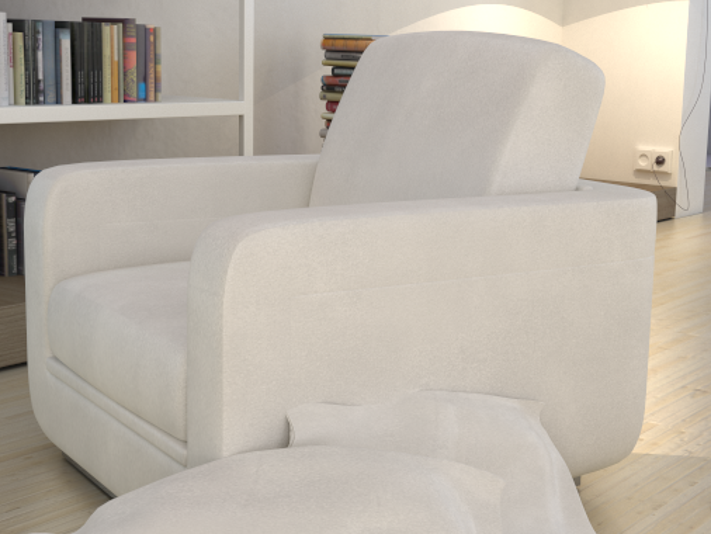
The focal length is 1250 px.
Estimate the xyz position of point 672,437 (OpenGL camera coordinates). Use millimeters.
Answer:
(694, -375, -2684)

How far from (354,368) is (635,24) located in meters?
4.73

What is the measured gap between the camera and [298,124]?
195 inches

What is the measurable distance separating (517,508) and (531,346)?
278mm

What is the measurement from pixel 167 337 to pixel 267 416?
249 millimetres

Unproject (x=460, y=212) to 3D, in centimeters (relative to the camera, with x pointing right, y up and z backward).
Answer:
(17, 9, -197)

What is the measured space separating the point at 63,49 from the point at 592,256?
1.95m

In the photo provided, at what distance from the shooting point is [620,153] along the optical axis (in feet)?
20.8

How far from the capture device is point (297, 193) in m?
2.70

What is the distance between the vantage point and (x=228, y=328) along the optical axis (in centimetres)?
179

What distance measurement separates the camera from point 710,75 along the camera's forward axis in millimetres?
6328

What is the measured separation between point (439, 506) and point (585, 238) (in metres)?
0.60

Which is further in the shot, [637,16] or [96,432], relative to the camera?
[637,16]

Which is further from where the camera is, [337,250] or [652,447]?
[652,447]

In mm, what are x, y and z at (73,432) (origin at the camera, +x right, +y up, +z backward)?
(-519, -306, -2364)

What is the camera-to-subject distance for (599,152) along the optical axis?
643 centimetres

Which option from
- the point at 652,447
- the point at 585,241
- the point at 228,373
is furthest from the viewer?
the point at 652,447

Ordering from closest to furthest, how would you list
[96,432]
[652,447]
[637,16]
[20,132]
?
[96,432] → [652,447] → [20,132] → [637,16]

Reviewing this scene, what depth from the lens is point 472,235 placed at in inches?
78.1

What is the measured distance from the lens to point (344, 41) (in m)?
4.62

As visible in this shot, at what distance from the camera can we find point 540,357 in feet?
6.90

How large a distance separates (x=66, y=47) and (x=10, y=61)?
0.55 ft

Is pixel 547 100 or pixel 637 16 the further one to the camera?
pixel 637 16
